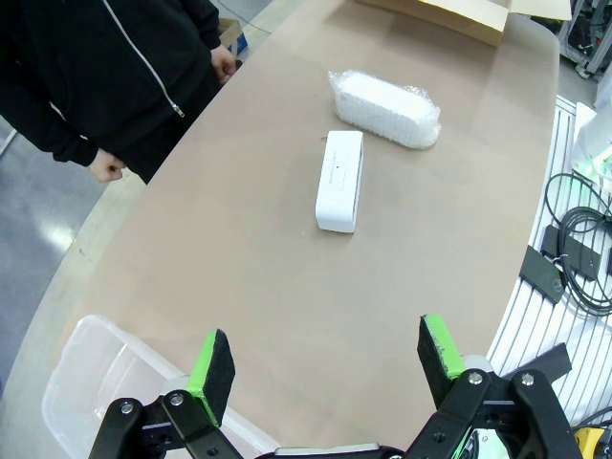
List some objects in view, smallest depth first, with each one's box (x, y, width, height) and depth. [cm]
- white box: [316, 131, 47, 102], 42.9 cm
- clear plastic bin: [42, 316, 237, 143], 43.4 cm
- bubble wrapped package: [330, 70, 111, 79], 45.4 cm
- black plastic part: [503, 343, 69, 40], 48.6 cm
- black plastic part: [541, 225, 60, 56], 53.8 cm
- black plastic part: [519, 246, 46, 58], 55.3 cm
- coiled black cable: [544, 173, 68, 144], 57.1 cm
- cardboard box: [219, 18, 29, 37], 181.3 cm

